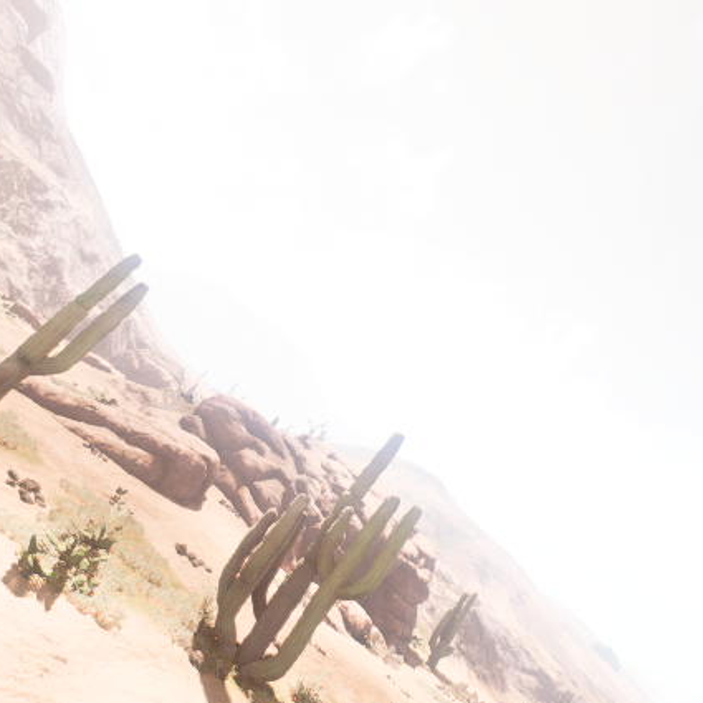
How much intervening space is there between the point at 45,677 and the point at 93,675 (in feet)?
1.77

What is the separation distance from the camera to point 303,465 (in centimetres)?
2163

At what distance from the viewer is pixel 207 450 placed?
626 inches

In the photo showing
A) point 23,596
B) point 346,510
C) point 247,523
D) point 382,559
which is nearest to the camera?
point 23,596

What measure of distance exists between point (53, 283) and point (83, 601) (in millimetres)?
40869

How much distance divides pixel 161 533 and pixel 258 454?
10339 millimetres

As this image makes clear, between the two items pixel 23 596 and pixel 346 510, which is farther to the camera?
pixel 346 510

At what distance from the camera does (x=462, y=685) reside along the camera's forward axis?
63.5ft

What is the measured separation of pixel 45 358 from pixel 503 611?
222ft

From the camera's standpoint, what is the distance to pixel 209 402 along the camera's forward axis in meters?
21.9

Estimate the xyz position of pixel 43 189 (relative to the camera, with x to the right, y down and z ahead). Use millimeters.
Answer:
(-24486, -12941, 43536)

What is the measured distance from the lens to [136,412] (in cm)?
1693

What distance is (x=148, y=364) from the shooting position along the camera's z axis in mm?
42955

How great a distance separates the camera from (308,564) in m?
7.55

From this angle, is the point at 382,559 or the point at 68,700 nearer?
the point at 68,700

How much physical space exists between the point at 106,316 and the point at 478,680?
30.6 meters

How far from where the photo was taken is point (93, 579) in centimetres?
591

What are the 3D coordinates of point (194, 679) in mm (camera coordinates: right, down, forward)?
(-1738, 3643, 5929)

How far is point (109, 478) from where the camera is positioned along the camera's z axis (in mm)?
11558

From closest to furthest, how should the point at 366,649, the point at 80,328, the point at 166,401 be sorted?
the point at 366,649 < the point at 166,401 < the point at 80,328

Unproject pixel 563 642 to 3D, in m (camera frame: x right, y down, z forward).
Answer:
(28.95, 39.69, 70.56)

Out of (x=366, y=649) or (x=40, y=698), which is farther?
(x=366, y=649)

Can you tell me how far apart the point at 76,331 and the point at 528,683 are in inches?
2103
